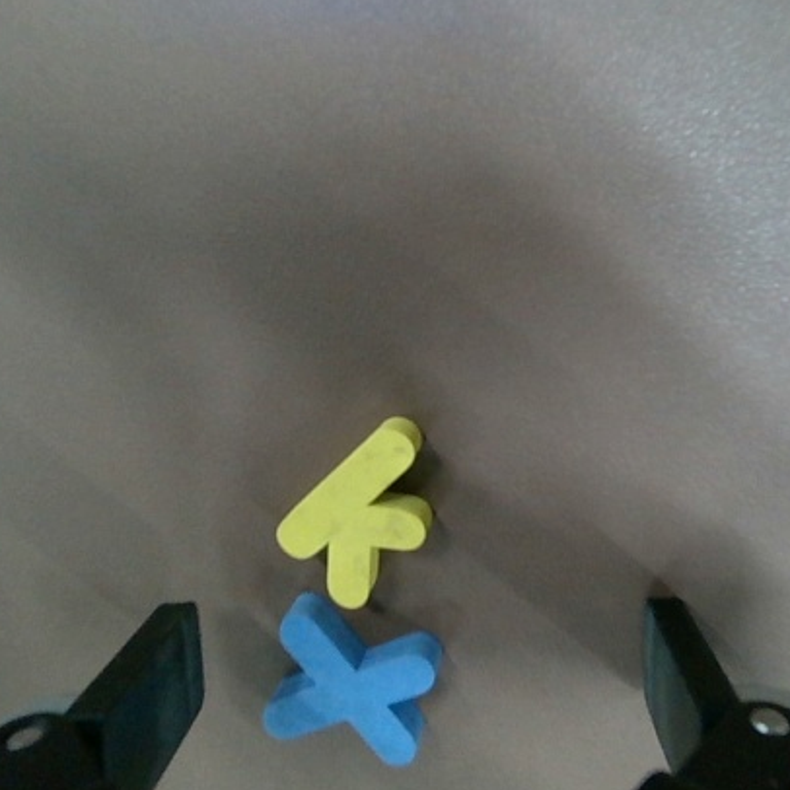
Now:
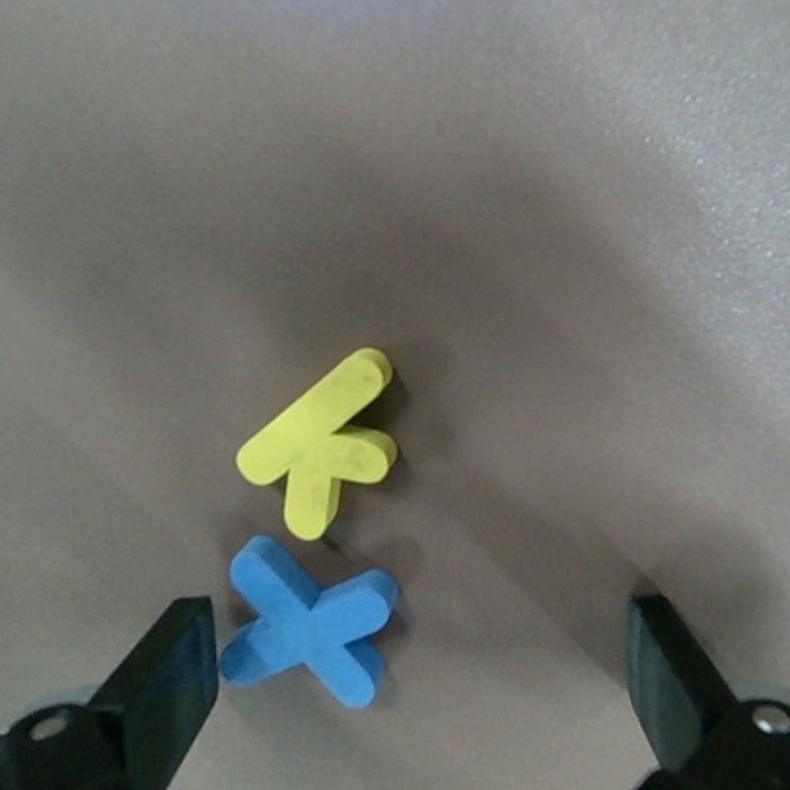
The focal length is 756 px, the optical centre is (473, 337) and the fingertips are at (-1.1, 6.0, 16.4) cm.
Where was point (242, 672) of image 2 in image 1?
[287, 726]
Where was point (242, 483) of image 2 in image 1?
[283, 552]
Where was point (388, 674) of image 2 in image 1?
[433, 726]
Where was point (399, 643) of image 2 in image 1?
[437, 694]
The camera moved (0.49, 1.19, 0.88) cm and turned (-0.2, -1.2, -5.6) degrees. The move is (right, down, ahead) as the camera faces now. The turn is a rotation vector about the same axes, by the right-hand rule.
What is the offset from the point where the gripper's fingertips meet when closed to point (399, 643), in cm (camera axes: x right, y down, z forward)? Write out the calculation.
In image 1: (437, 694)
Lens distortion: small
Without the rotation = (437, 694) rotated by (0.2, 1.2, 5.6) degrees = (418, 686)
Shift in y = 686 - 643 = 43 px
Pixels from centre = 686 - 337 = 349 px
Depth = (focal length * move down - pixels from centre * move ahead) / shift = (756 * 1.19 - 349 * 0.88) / 43 = (899.64 - 307.12) / 43 = 592.52 / 43 = 13.8 cm
Right of the camera = (x - centre x) * depth / focal length = (399 - 473) * 13.8 / 756 = -1.4 cm
Down from the camera = (y - centre y) * depth / focal length = (643 - 337) * 13.8 / 756 = 5.6 cm
From the fingertips = (right, down, depth) - fingertips = (-1.4, 5.6, 13.8) - (-1.1, 6.0, 16.4) = (-0.3, -0.4, -2.6) cm
Between the fingers? maybe
